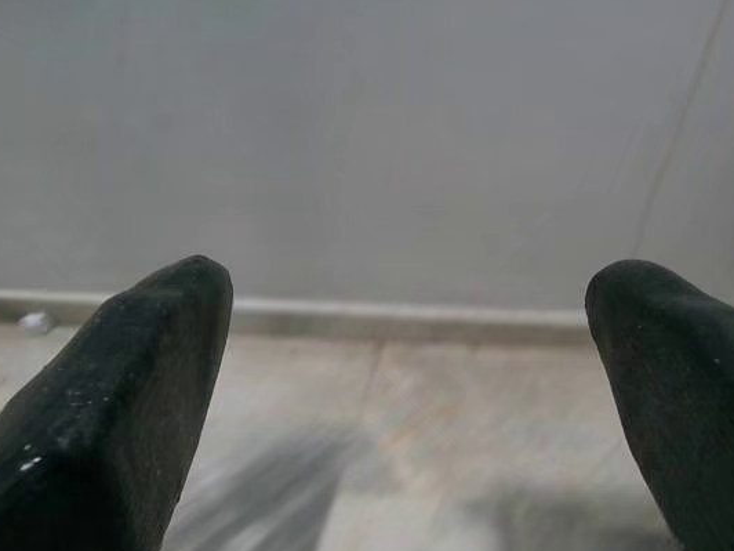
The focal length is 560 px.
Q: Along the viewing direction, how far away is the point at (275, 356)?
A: 106.3 cm.
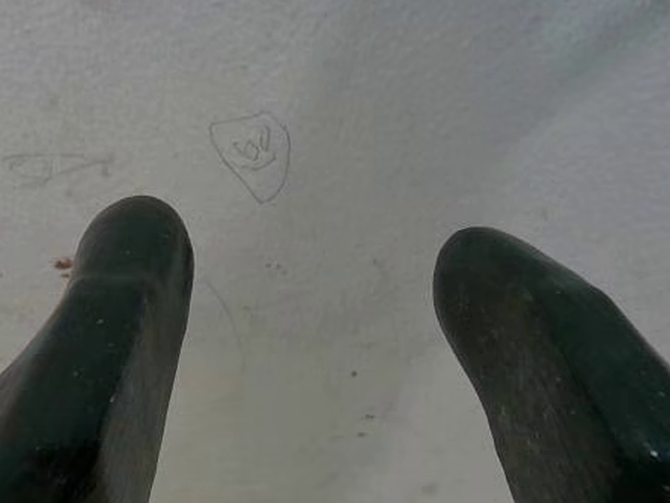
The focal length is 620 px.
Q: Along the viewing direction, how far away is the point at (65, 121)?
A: 23.0 cm.
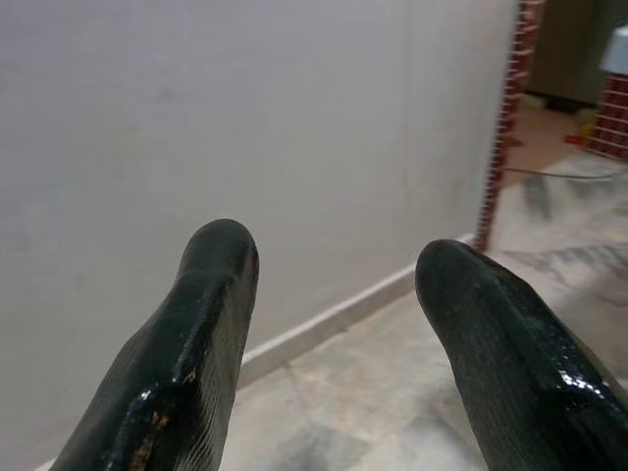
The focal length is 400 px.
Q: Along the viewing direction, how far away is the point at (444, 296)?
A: 9.3 cm.
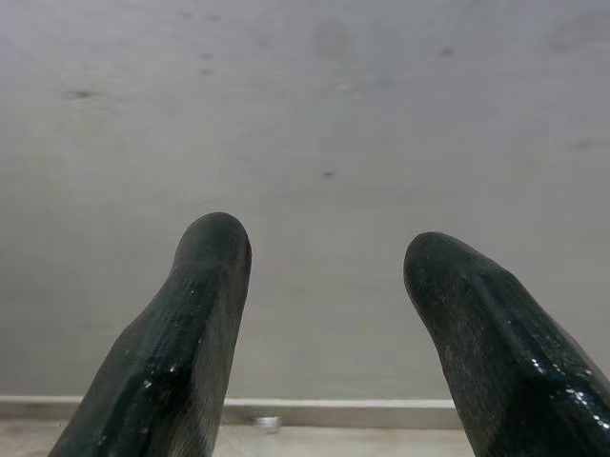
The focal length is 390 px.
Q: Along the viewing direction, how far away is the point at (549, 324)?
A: 6.2 cm.
